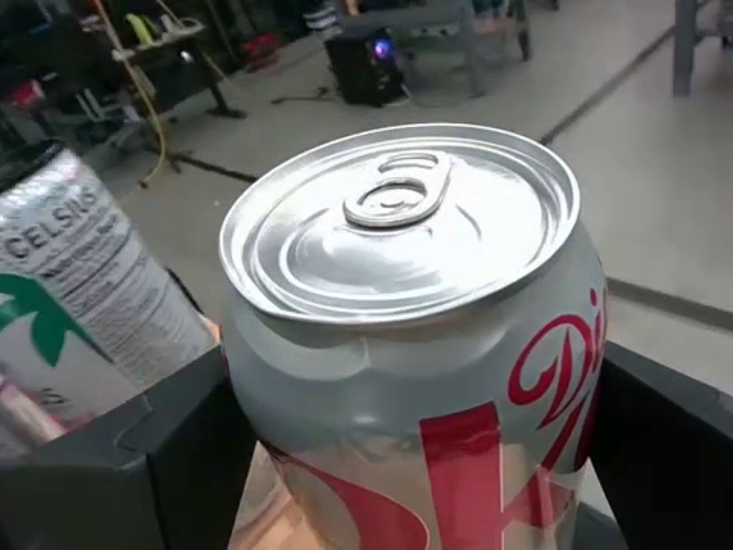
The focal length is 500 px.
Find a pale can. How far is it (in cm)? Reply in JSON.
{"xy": [23, 258], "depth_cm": 12.7}
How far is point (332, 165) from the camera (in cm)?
9.1
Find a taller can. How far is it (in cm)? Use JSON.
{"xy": [414, 318], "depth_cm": 6.1}
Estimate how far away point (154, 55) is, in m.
3.97
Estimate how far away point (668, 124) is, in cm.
223.8
